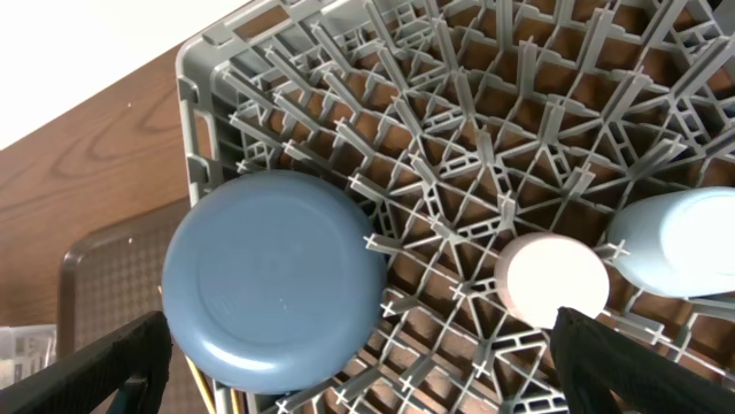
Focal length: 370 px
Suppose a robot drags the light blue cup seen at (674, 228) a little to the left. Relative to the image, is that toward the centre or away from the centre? toward the centre
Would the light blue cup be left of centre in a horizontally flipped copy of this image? yes
